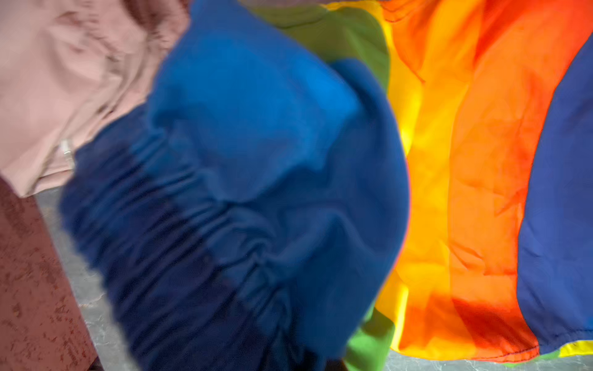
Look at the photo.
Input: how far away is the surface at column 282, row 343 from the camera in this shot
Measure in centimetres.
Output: 6.7 centimetres
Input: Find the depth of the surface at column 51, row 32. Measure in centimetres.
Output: 15.1 centimetres
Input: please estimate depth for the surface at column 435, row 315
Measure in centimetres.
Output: 18.2 centimetres
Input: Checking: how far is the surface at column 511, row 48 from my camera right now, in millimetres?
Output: 153 millimetres
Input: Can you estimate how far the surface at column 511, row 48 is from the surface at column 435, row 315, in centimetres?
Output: 20.6 centimetres
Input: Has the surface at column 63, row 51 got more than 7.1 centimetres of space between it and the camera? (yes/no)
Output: Yes
